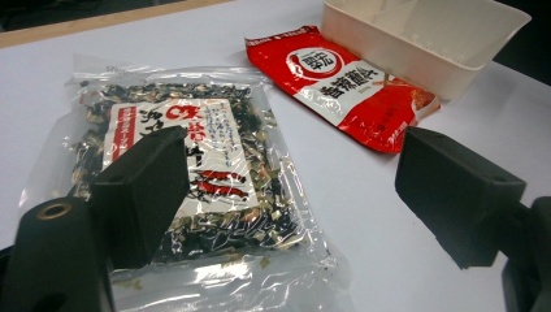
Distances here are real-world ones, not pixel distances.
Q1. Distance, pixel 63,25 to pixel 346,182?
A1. The distance is about 40.0 centimeters.

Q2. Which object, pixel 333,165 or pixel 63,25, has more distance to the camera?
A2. Pixel 63,25 is further.

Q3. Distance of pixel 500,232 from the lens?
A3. Close to 7.0 centimeters.

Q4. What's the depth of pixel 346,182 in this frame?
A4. Depth: 24.0 centimeters.

